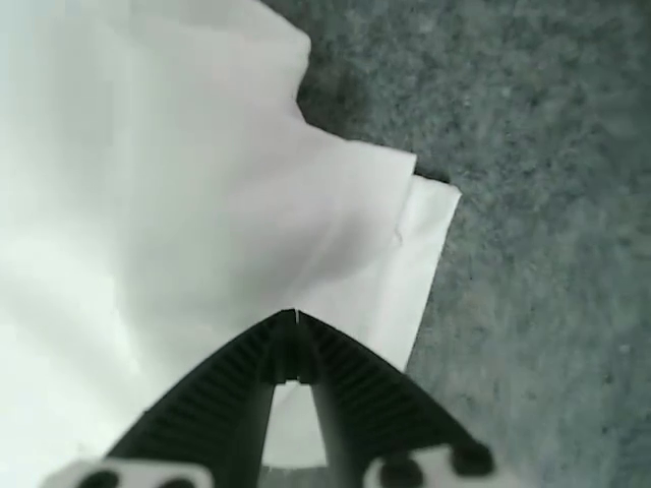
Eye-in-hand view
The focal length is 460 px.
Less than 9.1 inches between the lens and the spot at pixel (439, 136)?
yes

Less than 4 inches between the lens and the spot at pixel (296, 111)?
no

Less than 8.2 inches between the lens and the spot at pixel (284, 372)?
yes

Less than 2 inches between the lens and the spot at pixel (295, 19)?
no

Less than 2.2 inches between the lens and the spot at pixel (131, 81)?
no

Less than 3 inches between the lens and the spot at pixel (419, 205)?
no

